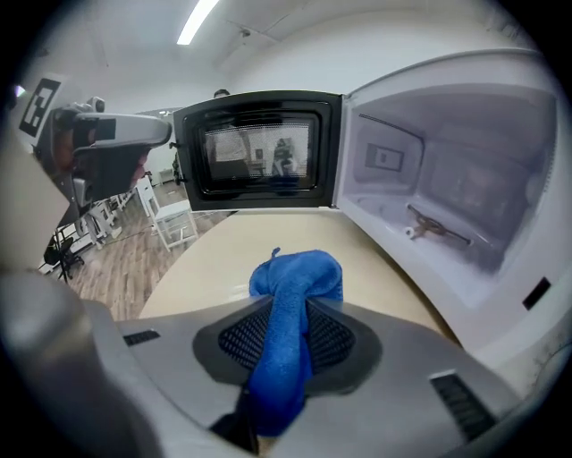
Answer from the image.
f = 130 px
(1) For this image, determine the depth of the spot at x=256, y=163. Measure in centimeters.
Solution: 26.8 centimeters.
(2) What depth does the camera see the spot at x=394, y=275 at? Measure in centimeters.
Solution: That's 15.3 centimeters.
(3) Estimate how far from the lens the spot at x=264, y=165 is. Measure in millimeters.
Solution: Estimated at 271 millimeters.
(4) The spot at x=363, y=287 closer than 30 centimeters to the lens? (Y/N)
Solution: Y
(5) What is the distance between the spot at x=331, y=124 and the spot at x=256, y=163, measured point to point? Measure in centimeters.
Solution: It comes to 17.2 centimeters.
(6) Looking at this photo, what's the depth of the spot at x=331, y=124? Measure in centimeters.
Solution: The depth is 21.6 centimeters.
